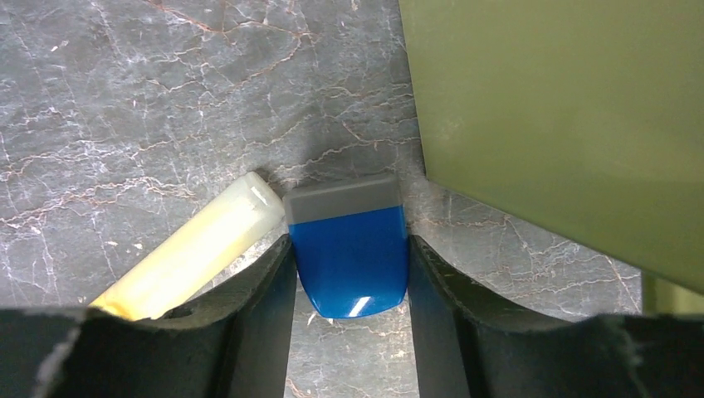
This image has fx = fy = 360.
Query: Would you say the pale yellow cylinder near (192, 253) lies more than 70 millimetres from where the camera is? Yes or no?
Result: yes
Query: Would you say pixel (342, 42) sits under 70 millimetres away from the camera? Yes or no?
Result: no
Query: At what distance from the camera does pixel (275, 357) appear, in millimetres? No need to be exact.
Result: ~99 millimetres
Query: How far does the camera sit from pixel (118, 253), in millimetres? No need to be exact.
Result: ~149 millimetres
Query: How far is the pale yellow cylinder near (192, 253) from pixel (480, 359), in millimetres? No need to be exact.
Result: ~115 millimetres
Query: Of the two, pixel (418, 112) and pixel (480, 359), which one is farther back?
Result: pixel (418, 112)
